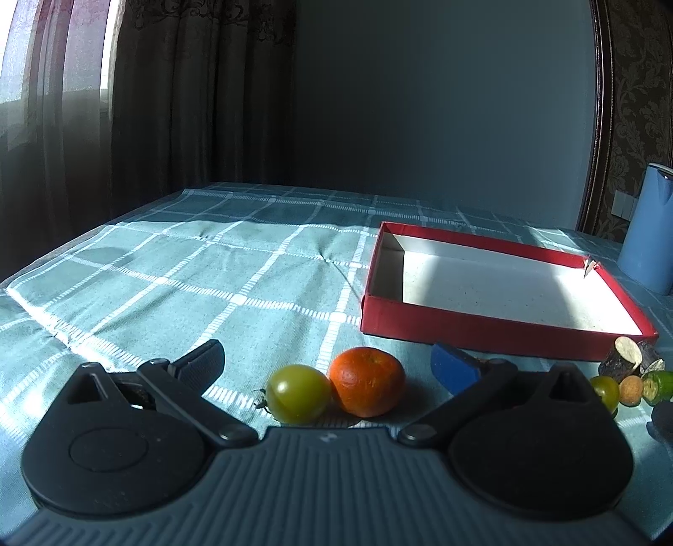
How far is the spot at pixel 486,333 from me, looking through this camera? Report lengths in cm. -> 21.0 cm
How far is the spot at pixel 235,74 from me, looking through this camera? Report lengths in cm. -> 88.1 cm
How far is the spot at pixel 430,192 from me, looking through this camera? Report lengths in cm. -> 116.5 cm
